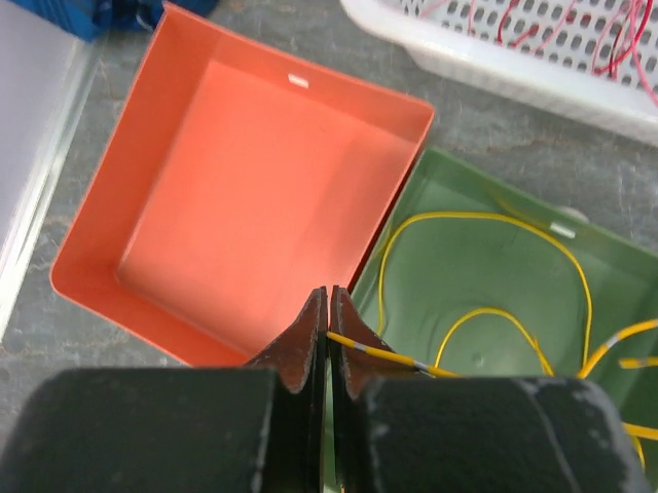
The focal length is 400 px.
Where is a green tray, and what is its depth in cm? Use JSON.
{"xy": [450, 267], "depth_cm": 27.3}
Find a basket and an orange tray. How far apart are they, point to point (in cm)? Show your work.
Basket: pixel (551, 79), depth ~ 17.1 cm
Orange tray: pixel (254, 168), depth ~ 30.0 cm
Gap across the image ~ 15.4 cm
Depth gap = 30.0 - 17.1 = 12.9 cm
Total distance = sqrt(gap across the image**2 + depth gap**2) = sqrt(15.4**2 + 12.9**2) = 20.1 cm
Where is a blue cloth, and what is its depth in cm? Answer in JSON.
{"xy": [85, 20], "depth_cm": 27.7}
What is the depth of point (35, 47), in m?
0.349
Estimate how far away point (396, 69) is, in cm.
28.7
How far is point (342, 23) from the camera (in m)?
0.296
